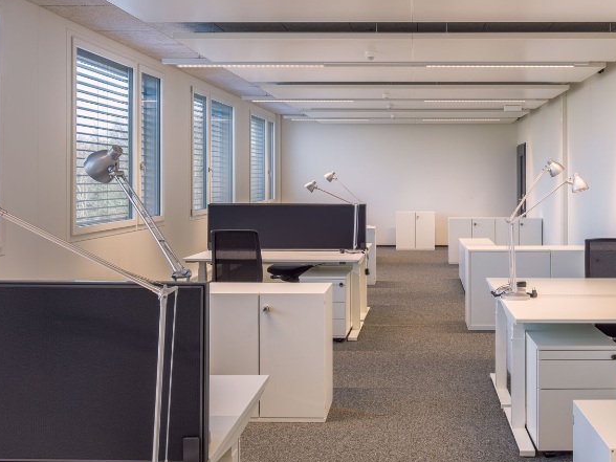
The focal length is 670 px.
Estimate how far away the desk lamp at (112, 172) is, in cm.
170.5
